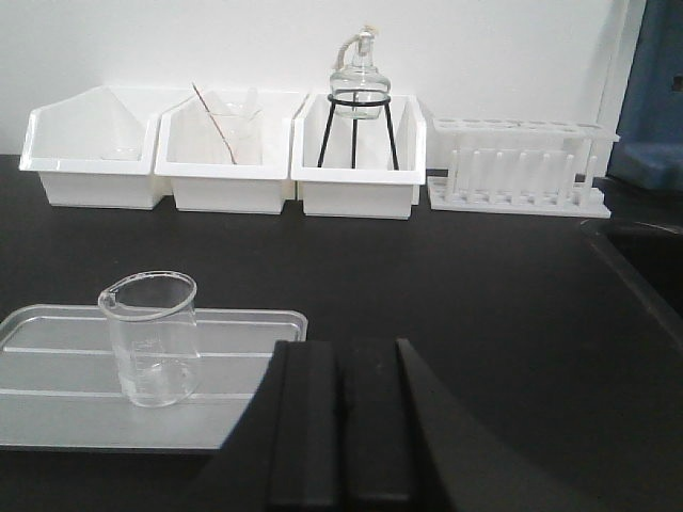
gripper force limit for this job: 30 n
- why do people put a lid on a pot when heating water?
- it traps the heat so the water boils faster.
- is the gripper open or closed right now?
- it looks closed or nearly closed, with the dark fingers close together.
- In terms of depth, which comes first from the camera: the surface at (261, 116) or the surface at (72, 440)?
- The surface at (72, 440)
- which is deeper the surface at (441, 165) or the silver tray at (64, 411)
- The surface at (441, 165)
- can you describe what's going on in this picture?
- it looks like a lab-style bench with a dark top, where a clear glass beaker stands on a shallow silver tray at the left. along the back there are three white bins, a glass vessel on a black tripod stand and a white rack. dark gripper fingers reach in from the bottom edge.
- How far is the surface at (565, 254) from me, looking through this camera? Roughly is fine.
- ~22 inches
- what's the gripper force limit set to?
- 30 n
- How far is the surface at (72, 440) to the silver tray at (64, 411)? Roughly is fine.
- ~1 inch
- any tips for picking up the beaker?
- grip it gently and keep it upright
